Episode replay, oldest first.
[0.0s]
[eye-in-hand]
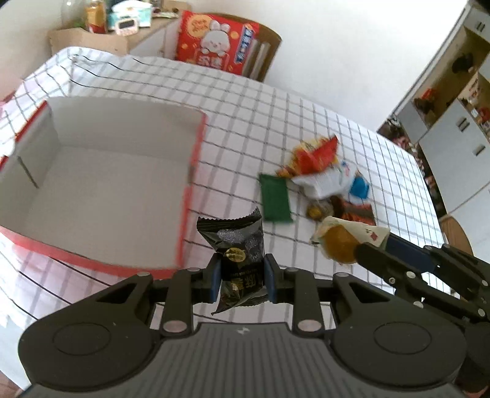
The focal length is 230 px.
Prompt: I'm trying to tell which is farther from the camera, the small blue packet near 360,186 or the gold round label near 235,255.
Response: small blue packet

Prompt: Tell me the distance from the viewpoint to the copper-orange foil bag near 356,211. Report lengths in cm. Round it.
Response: 35

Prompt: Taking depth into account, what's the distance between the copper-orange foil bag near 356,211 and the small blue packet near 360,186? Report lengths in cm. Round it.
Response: 9

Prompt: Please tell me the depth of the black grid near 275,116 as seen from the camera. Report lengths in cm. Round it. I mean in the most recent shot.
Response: 50

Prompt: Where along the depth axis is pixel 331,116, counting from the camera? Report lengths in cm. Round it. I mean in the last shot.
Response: 57

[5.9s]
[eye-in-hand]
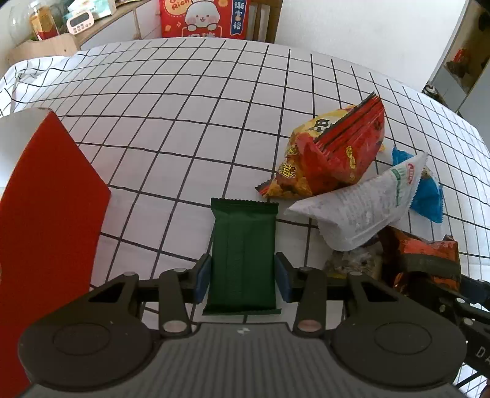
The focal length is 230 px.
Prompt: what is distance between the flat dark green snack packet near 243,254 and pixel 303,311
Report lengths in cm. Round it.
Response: 9

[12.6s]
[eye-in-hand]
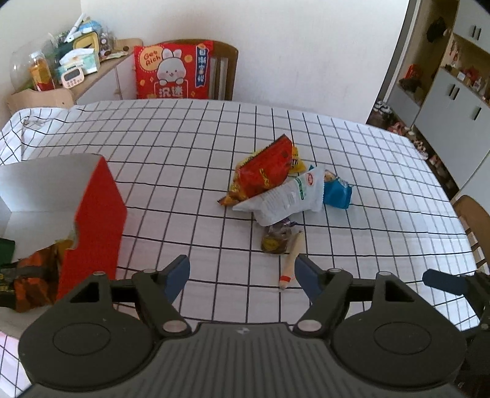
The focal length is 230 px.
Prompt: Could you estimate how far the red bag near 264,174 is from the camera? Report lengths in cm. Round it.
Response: 27

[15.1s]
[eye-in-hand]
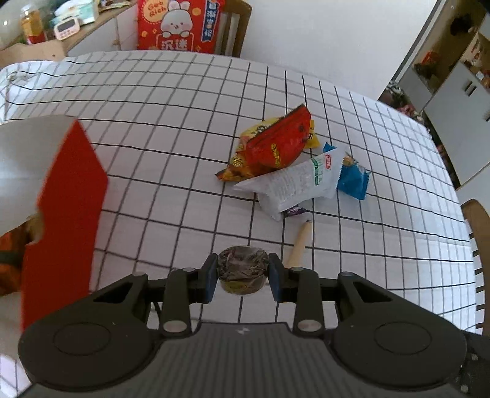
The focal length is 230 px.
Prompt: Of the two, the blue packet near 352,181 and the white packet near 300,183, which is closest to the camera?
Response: white packet

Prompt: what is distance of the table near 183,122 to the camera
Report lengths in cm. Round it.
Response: 31

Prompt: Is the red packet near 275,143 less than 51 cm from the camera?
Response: Yes

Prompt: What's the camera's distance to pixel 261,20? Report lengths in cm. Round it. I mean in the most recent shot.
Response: 77

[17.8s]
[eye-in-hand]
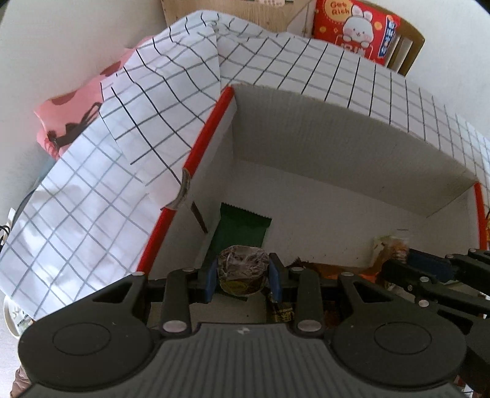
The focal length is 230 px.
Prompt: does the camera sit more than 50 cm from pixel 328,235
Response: No

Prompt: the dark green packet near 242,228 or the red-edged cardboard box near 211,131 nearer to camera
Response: red-edged cardboard box

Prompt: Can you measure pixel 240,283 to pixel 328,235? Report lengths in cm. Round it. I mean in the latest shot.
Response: 14

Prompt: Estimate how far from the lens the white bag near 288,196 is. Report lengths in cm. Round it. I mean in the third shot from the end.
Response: 28

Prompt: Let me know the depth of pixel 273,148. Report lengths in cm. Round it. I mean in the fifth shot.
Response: 23

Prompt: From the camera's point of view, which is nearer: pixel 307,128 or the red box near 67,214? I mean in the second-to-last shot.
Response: red box near 67,214

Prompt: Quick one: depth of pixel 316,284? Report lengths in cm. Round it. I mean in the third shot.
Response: 10

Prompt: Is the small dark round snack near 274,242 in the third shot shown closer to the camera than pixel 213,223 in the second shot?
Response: No

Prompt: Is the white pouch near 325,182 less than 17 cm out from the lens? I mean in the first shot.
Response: No

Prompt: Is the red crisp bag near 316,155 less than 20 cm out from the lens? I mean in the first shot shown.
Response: No

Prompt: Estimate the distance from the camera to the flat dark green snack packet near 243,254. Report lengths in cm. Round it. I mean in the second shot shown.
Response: 15

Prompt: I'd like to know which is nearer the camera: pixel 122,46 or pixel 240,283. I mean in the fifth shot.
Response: pixel 240,283

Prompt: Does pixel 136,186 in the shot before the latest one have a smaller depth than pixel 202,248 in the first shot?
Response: Yes

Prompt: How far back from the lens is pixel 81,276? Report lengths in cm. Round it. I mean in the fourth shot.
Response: 18

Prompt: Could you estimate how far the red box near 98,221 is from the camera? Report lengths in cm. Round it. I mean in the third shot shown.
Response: 21

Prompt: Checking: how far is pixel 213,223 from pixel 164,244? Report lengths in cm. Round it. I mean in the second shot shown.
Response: 4

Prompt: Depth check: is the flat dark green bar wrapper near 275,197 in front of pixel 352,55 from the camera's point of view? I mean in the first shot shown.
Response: Yes

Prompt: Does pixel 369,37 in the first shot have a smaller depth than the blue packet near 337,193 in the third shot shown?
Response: No

